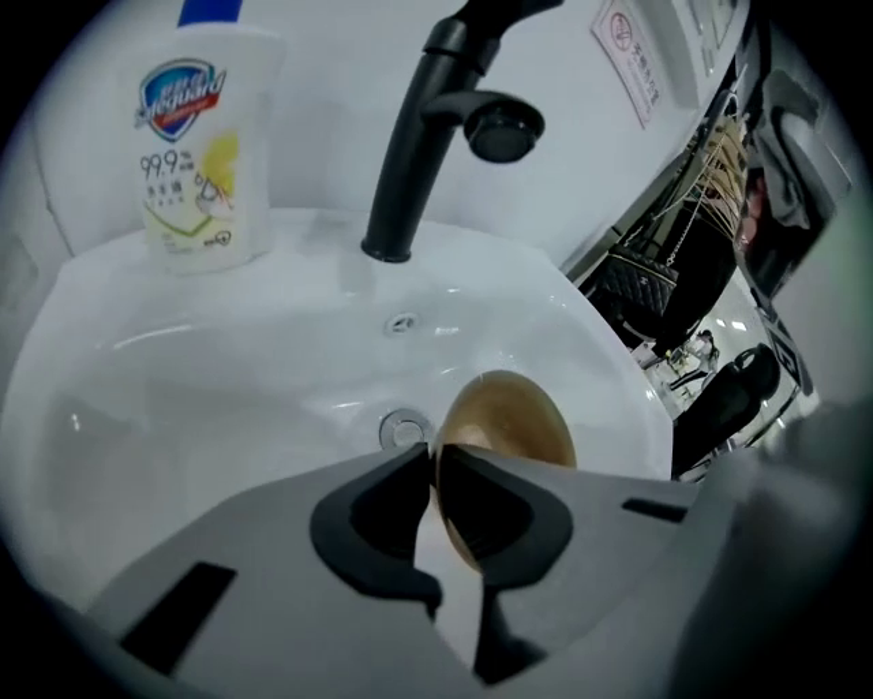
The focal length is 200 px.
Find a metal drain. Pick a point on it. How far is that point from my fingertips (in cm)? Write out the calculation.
Where the fingertips would meet: at (449, 441), depth ≈ 11.0 cm
Metal drain: at (405, 429), depth ≈ 22.3 cm
Forward = object depth - fingertip depth = 22.3 - 11.0 = 11.3 cm
Right of the fingertips ≈ -4.1 cm
Down from the fingertips ≈ 4.1 cm
Straight-line distance = √(forward² + right² + down²) = √(11.3² + (-4.1)² + 4.1²) = 12.7 cm
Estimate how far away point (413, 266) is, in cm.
17.4
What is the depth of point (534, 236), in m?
0.333
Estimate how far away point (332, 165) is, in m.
0.153
